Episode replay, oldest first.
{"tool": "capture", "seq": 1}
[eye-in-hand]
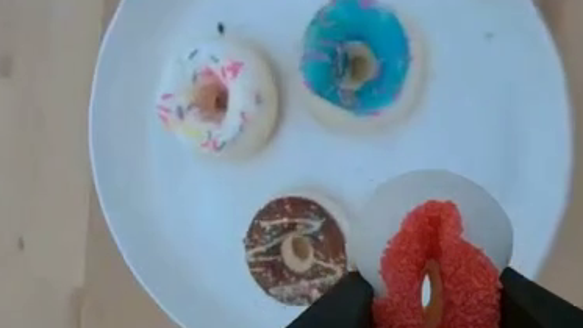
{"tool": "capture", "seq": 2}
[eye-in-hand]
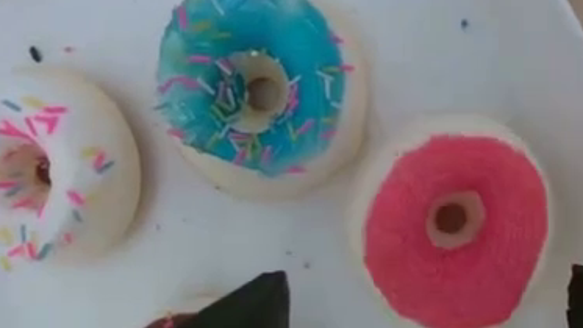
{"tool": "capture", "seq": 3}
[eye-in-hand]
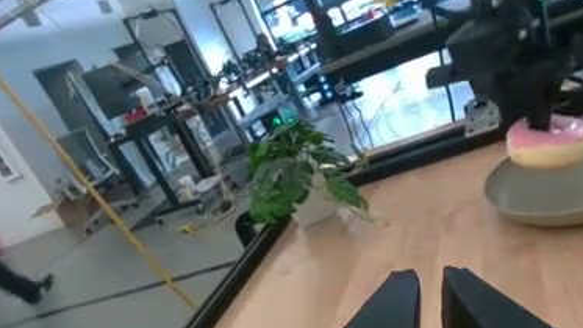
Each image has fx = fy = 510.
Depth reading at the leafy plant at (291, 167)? 65.8 cm
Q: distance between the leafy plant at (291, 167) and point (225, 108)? 350.8 cm
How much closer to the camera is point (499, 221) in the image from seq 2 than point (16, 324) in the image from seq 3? 359.5 cm
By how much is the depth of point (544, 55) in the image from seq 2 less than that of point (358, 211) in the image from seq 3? 53.9 cm
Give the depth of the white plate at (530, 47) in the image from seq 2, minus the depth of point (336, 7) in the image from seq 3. -103.2 cm
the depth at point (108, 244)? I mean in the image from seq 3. 451.0 cm
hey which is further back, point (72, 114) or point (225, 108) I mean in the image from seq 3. point (72, 114)
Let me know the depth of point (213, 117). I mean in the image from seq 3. 408.7 cm
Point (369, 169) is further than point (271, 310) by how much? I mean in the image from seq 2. 3.0 cm
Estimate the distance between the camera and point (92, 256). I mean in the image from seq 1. 26.9 cm
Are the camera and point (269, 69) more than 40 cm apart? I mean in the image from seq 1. nope
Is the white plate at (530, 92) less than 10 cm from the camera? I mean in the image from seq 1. nope
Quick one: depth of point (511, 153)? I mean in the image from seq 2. 10.4 cm
